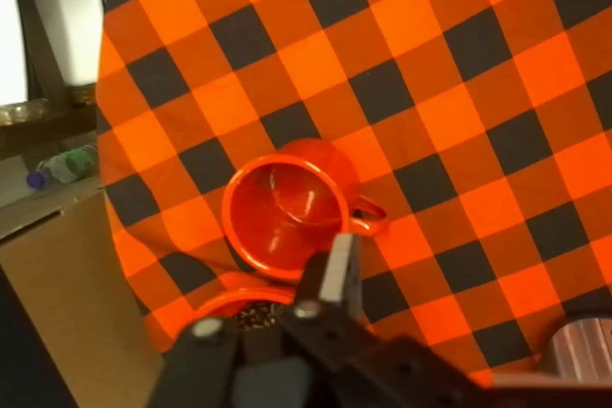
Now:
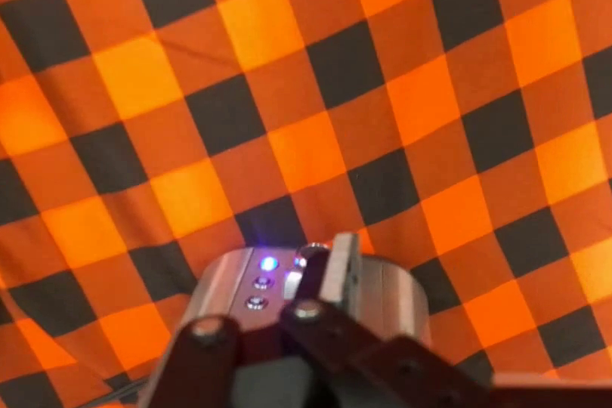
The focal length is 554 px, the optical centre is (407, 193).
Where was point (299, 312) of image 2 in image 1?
on the gripper
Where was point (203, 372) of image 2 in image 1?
on the gripper
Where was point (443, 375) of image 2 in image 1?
on the gripper
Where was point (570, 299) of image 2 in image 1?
out of view
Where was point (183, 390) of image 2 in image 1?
on the gripper
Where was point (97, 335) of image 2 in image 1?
hidden
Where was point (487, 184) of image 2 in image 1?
out of view
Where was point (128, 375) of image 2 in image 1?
out of view
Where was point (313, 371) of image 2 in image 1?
on the gripper
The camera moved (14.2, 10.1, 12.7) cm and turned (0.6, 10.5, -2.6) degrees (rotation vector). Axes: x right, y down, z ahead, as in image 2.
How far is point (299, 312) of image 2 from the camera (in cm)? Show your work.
Match in image 1: it moves with the camera, so can't triangulate
Depth by eye ≈ 11.4 cm
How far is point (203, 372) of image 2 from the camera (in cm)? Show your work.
Match in image 1: it moves with the camera, so can't triangulate
Depth by eye ≈ 9.5 cm
